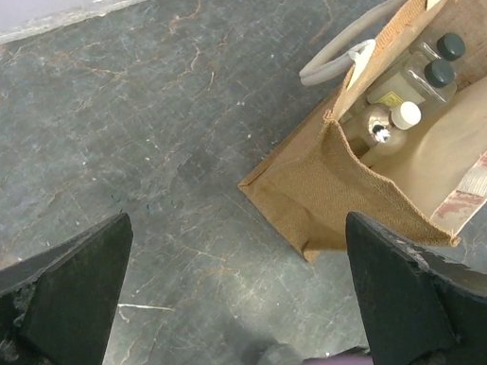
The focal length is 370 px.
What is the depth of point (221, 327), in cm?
46.6
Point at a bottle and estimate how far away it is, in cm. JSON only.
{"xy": [422, 80], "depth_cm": 46.0}
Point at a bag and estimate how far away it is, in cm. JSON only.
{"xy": [430, 186], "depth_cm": 37.1}
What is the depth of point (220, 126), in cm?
54.1
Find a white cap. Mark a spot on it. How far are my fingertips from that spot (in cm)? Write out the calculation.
Where the fingertips would meet: pixel (236, 217), depth ≈ 14.9 cm
White cap: pixel (405, 115), depth ≈ 43.5 cm
Forward = object depth − fingertip depth = 43.5 − 14.9 = 28.6 cm
Right of the fingertips ≈ 19.5 cm
Down from the fingertips ≈ -8.3 cm
Straight-line distance = √(forward² + right² + down²) = √(28.6² + 19.5² + (-8.3)²) = 35.6 cm
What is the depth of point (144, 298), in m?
0.45
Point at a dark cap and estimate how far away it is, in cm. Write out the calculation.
Position in the image: (449, 46)
Edges: (443, 36), (458, 58)
Size in pixels = √((458 − 443)² + (58 − 36)²) = 27 px
Actual size ≈ 3.4 cm
Distance from the camera = focal length × actual size ÷ size in pixels = 370 × 3.4 ÷ 27 = 46.6 cm
